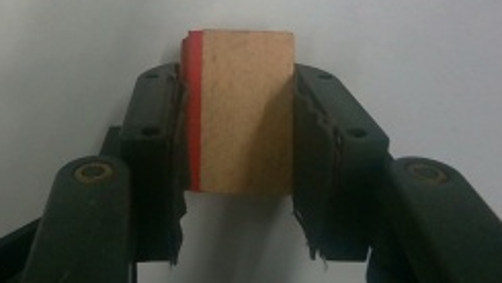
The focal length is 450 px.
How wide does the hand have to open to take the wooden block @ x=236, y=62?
2.0 centimeters.
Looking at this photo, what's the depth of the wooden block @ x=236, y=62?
8.7 centimeters.
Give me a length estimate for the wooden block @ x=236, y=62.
3.1 centimeters.
